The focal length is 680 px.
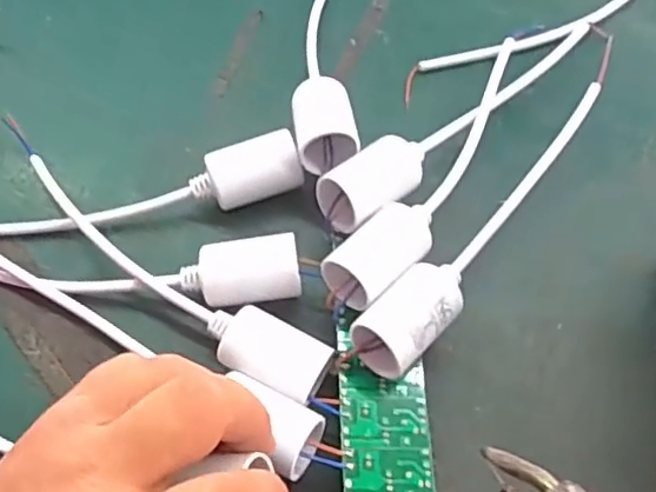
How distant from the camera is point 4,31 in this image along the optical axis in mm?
379

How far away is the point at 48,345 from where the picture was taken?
0.989ft

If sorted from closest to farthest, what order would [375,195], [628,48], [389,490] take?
[389,490], [375,195], [628,48]

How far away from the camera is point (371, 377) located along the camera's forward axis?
0.285 metres

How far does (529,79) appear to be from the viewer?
0.364 metres

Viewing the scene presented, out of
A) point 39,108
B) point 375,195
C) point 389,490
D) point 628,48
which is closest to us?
point 389,490

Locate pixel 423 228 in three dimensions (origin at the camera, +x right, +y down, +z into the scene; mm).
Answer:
(41, -7, 300)

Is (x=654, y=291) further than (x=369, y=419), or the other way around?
(x=654, y=291)

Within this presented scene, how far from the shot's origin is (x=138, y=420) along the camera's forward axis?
0.674 feet

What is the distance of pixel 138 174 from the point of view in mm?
349

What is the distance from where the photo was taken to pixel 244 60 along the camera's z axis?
383 millimetres

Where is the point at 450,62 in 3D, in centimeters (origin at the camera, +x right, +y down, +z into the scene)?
(6.7, -10.1, 38.6)

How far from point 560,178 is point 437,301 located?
12.3 centimetres

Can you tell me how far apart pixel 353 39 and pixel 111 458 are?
27.9 centimetres

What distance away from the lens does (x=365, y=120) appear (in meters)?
0.368

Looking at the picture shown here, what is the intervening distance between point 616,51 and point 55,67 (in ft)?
1.029

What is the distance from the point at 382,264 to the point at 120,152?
0.519 ft

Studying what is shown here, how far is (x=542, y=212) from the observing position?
0.346 metres

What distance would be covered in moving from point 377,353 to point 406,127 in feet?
0.462

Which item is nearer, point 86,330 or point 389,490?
point 389,490

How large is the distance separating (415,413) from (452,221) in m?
0.088

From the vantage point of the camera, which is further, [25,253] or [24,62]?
[24,62]

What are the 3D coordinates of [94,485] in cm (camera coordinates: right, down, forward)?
(-7.0, 7.1, 19.8)
